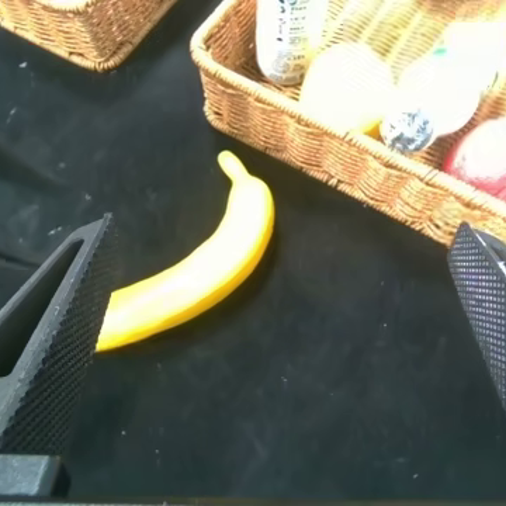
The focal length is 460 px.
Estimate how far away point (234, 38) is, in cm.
34.5
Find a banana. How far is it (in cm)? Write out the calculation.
Location: (204, 267)
Edge pixels: (136, 342), (260, 180)
Apparent size = sqrt((260 - 136)**2 + (342 - 180)**2) = 204 px
Real size ~ 13.9 cm
Distance = focal length * real size / apparent size = 460 * 13.9 / 204 = 31.3 cm
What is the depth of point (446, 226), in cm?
30.3
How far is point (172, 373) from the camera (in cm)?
29.8
